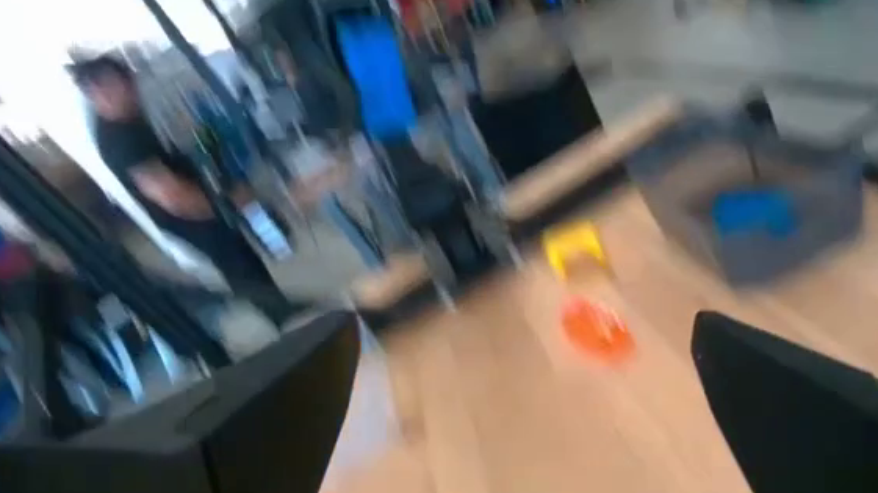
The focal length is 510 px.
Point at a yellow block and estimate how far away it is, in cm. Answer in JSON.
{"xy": [572, 241], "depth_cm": 59.8}
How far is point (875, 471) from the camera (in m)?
0.063
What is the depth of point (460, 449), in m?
0.463
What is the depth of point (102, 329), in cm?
201.9
